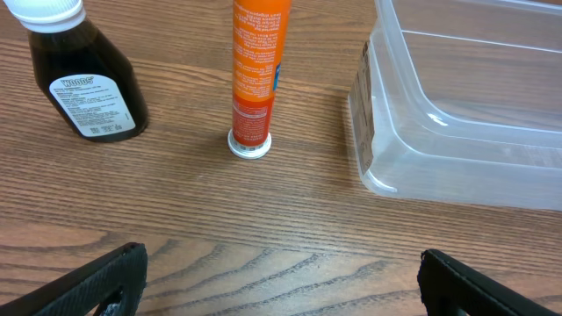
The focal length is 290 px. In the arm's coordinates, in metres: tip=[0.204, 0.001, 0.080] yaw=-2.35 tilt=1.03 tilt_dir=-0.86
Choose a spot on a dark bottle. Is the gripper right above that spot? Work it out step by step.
Dark bottle: pixel (84, 75)
Going straight down, the gripper lands at: (258, 295)
Offset right in the image ≈ -0.108 m
Offset up in the image ≈ 0.101 m
Image right, in the arm's axes = (cos(yaw), sin(yaw)) = (cos(-2.35), sin(-2.35)) = (-0.703, -0.711)
Image up, in the arm's axes = (-sin(yaw), cos(yaw)) = (0.711, -0.703)
Move = offset right * image right + offset up * image up = -0.108 * (-0.703, -0.711) + 0.101 * (0.711, -0.703) = (0.148, 0.006) m
New position = tip + move = (0.204, 0.001) + (0.148, 0.006) = (0.352, 0.007) m
Distance to move = sqrt(0.148^2 + 0.006^2) = 0.148 m
Lined up (within 0.02 m)? 0.148 >= 0.02, so no
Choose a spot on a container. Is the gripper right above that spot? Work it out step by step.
Container: pixel (455, 96)
Going straight down, the gripper lands at: (258, 295)
Offset right in the image ≈ 0.197 m
Offset up in the image ≈ 0.197 m
Image right, in the arm's axes = (cos(yaw), sin(yaw)) = (cos(-2.35), sin(-2.35)) = (-0.703, -0.711)
Image up, in the arm's axes = (-sin(yaw), cos(yaw)) = (0.711, -0.703)
Move = offset right * image right + offset up * image up = 0.197 * (-0.703, -0.711) + 0.197 * (0.711, -0.703) = (0.002, -0.279) m
New position = tip + move = (0.204, 0.001) + (0.002, -0.279) = (0.206, -0.278) m
Distance to move = sqrt(0.002^2 + (-0.279)^2) = 0.279 m
Lined up (within 0.02 m)? 0.279 >= 0.02, so no
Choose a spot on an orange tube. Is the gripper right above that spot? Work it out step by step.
Orange tube: pixel (260, 18)
Going straight down, the gripper lands at: (258, 295)
Offset right in the image ≈ -0.014 m
Offset up in the image ≈ 0.096 m
Image right, in the arm's axes = (cos(yaw), sin(yaw)) = (cos(-2.35), sin(-2.35)) = (-0.703, -0.711)
Image up, in the arm's axes = (-sin(yaw), cos(yaw)) = (0.711, -0.703)
Move = offset right * image right + offset up * image up = -0.014 * (-0.703, -0.711) + 0.096 * (0.711, -0.703) = (0.078, -0.058) m
New position = tip + move = (0.204, 0.001) + (0.078, -0.058) = (0.282, -0.057) m
Distance to move = sqrt(0.078^2 + (-0.058)^2) = 0.097 m
Lined up (within 0.02 m)? 0.097 >= 0.02, so no
